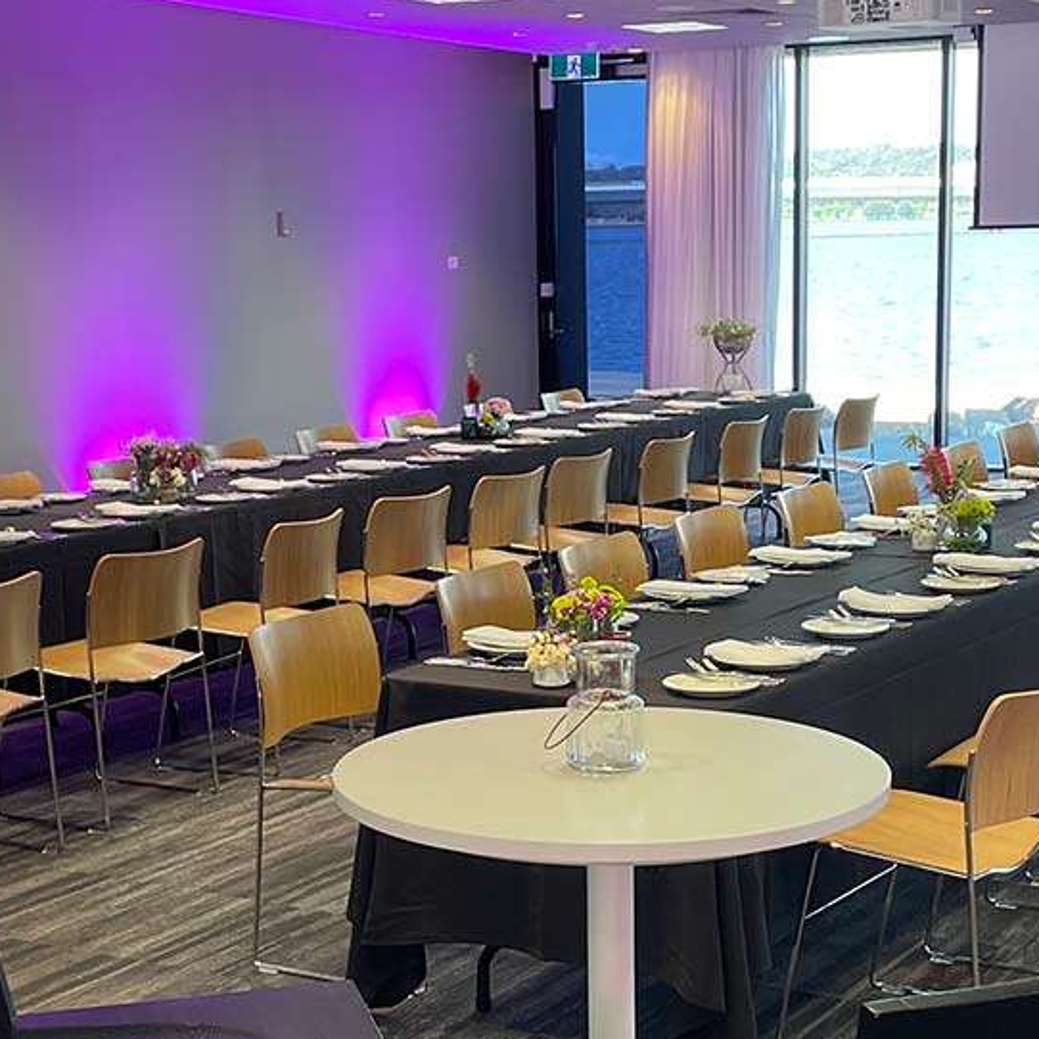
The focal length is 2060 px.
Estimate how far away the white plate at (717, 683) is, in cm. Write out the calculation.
Opposite edges: (662, 685), (773, 683)
Real size ≈ 26.1 cm
Size in the image = sqrt((773 - 662)^2 + (685 - 683)^2) = 111 px
Distance = focal length * real size / size in the image = 2060 * 26.1 / 111 = 484.4 cm
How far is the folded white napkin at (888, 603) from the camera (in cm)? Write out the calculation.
Opposite edges: (837, 596), (949, 606)
Real size ≈ 31.8 cm
Size in the image = sqrt((949 - 837)^2 + (606 - 596)^2) = 112 px
Distance = focal length * real size / size in the image = 2060 * 31.8 / 112 = 584.9 cm
